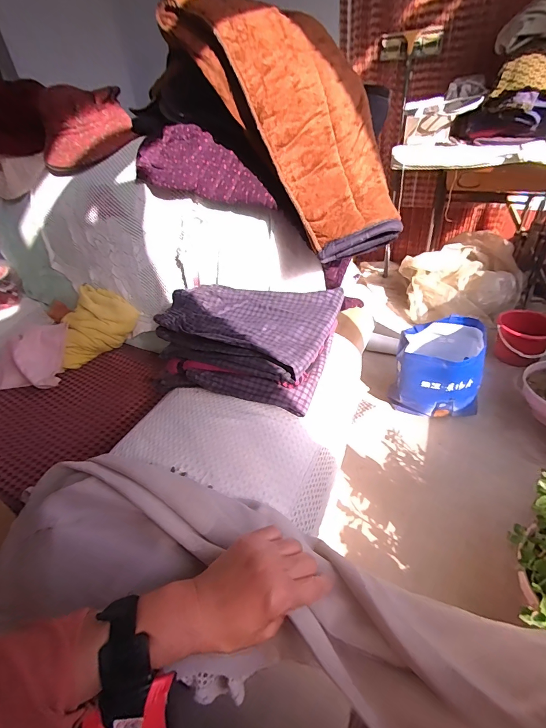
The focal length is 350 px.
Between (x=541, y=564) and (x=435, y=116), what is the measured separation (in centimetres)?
184.0

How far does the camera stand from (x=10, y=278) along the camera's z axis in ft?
3.544

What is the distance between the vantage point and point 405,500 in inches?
41.83

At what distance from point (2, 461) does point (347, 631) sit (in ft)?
2.382

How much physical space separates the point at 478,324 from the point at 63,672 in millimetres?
1371

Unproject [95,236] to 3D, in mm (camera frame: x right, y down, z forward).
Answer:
(-459, -329, 913)

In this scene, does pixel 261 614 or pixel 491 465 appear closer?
pixel 261 614

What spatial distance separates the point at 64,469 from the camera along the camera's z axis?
0.536 metres

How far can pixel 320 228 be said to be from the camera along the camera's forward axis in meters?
0.595

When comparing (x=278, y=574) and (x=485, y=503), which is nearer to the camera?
(x=278, y=574)

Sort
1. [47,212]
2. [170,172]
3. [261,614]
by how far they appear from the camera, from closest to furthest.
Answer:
[261,614]
[170,172]
[47,212]

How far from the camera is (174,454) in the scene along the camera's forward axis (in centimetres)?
51.5

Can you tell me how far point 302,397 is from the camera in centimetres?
58.0

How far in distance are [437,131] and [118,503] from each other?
6.581 ft

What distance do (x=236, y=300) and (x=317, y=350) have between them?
0.697 ft

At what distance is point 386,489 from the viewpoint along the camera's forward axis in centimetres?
109.0

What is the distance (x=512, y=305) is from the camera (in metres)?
1.723

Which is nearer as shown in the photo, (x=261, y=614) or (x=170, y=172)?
(x=261, y=614)

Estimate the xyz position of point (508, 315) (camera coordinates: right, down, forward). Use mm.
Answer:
(989, -203, 1484)

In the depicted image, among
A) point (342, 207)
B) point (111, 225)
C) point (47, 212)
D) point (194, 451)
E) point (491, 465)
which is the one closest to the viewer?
point (194, 451)

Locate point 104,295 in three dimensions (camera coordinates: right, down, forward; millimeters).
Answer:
(-473, -193, 996)

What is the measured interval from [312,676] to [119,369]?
81.6 cm

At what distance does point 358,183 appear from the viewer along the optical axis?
0.581 meters
